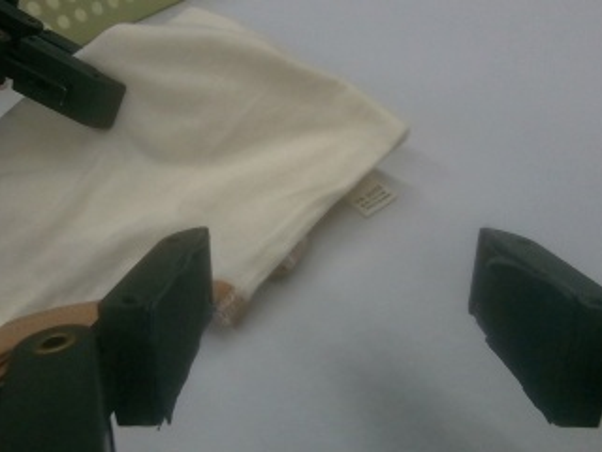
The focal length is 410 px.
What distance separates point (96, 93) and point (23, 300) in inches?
3.57

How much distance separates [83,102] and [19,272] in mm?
77

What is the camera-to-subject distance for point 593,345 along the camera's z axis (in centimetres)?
6.6

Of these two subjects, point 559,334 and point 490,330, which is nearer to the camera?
point 559,334

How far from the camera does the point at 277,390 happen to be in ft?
0.45

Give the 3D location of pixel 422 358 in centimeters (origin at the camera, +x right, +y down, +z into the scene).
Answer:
(4.1, 4.5, 13.8)

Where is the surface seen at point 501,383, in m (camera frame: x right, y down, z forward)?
(0.064, 0.050, 0.129)

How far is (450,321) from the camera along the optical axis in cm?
14.6

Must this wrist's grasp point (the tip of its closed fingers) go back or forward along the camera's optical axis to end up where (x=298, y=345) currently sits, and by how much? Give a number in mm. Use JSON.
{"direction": "forward", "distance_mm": 34}

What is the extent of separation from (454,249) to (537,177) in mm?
60

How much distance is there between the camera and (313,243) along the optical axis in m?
0.18

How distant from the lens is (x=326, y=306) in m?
0.16

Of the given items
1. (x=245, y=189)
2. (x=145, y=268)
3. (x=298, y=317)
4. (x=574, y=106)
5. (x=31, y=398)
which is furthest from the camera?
(x=574, y=106)

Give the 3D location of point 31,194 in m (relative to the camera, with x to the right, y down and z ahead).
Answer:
(-0.125, -0.014, 0.190)

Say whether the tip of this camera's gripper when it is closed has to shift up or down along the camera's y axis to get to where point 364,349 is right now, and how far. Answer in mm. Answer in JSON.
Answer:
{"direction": "down", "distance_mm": 36}

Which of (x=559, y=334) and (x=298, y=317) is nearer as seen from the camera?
(x=559, y=334)

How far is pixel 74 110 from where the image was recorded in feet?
0.58

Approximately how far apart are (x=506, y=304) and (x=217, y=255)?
4.34 inches

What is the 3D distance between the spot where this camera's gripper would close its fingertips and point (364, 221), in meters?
0.07

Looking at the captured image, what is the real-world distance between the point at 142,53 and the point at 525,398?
0.651 feet

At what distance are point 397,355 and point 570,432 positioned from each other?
52 millimetres

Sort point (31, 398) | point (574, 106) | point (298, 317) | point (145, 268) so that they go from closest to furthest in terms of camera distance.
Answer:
point (31, 398), point (145, 268), point (298, 317), point (574, 106)

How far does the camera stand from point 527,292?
0.253ft

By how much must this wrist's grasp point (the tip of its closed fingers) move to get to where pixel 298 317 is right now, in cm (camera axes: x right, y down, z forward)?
(-1.1, 2.8, 4.2)

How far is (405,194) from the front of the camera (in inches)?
7.44

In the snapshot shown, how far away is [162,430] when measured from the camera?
0.13 m

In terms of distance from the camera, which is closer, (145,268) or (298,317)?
(145,268)
